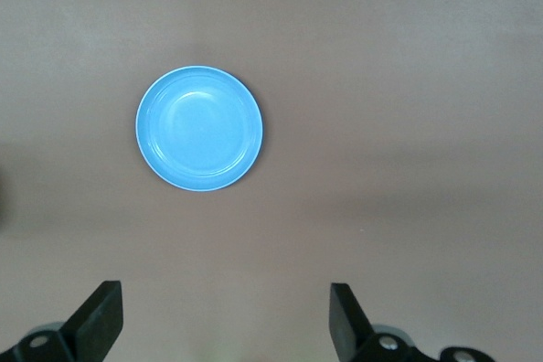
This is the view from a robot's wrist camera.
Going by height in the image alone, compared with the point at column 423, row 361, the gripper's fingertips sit higher.
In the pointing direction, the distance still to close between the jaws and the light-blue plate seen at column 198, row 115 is 0.414 m.
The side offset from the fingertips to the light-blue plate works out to 0.071 m to the left.
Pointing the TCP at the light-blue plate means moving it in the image up.
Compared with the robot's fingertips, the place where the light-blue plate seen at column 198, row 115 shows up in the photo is higher.
